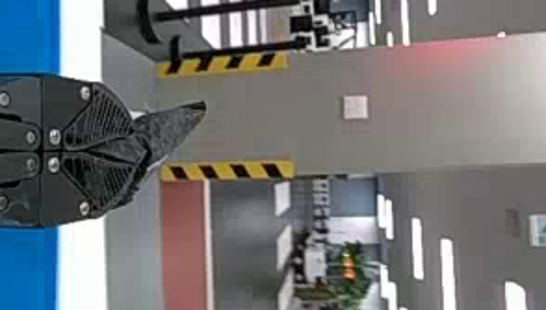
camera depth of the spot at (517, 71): 2.10m
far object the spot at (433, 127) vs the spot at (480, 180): The spot at (480, 180)
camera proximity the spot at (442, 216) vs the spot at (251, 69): The spot at (251, 69)
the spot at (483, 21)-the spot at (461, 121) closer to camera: The spot at (461, 121)
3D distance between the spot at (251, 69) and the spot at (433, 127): 1.05m
